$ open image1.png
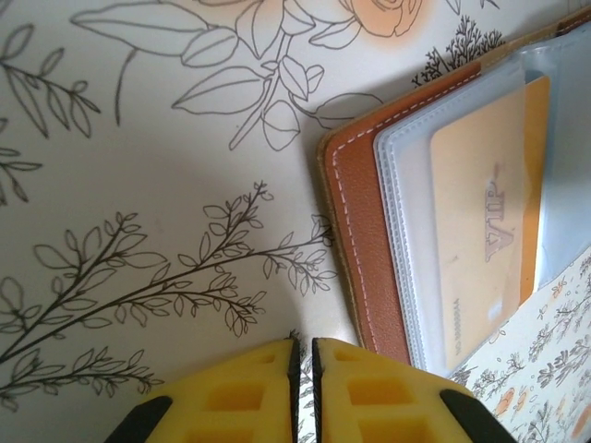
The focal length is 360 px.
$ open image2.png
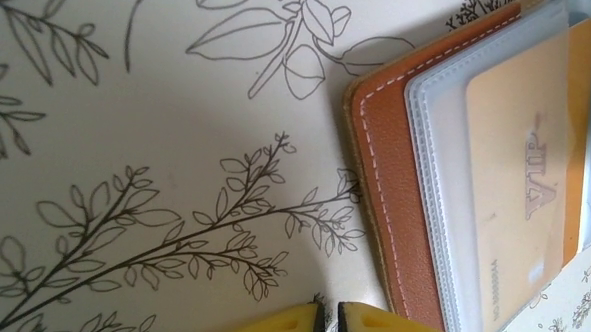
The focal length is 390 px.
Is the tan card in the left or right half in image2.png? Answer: right
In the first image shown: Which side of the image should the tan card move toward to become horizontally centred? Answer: left
